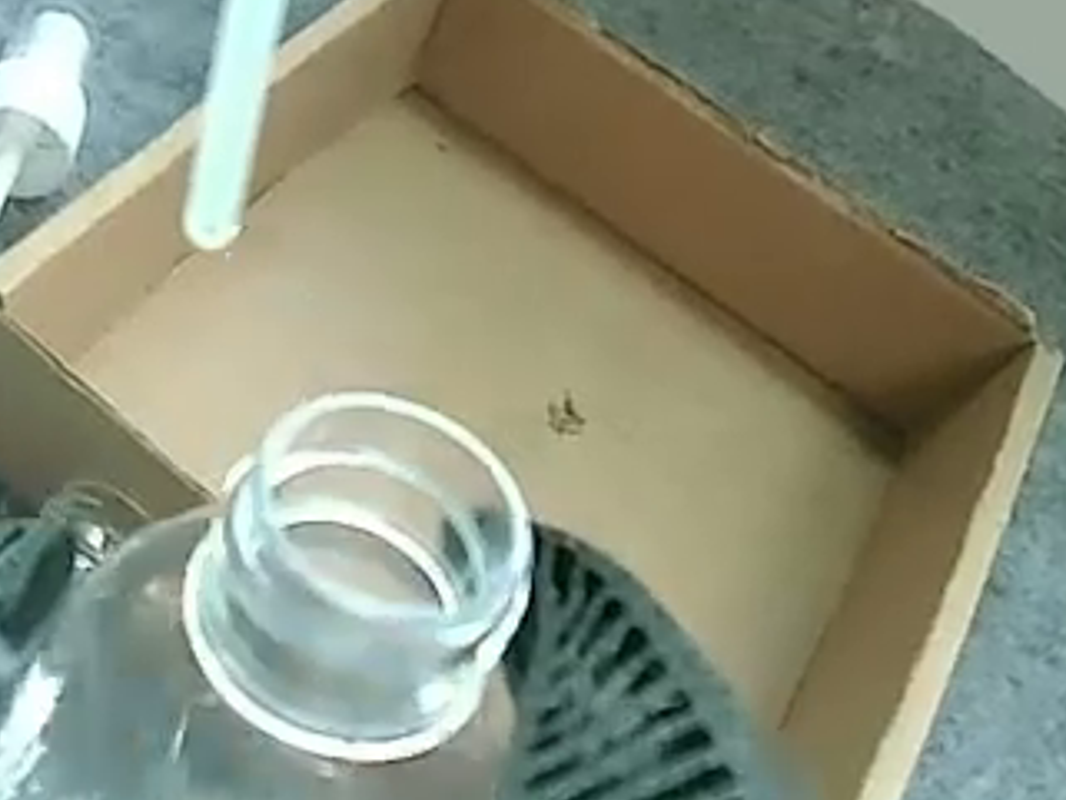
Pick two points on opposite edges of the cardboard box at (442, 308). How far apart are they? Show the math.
Real span ~ 16.1 cm
Edges: (126, 165), (991, 556)
Span in the image = sqrt((991 - 126)**2 + (556 - 165)**2) = 949 px
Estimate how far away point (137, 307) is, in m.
0.284
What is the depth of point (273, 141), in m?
0.300
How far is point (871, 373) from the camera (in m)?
0.322
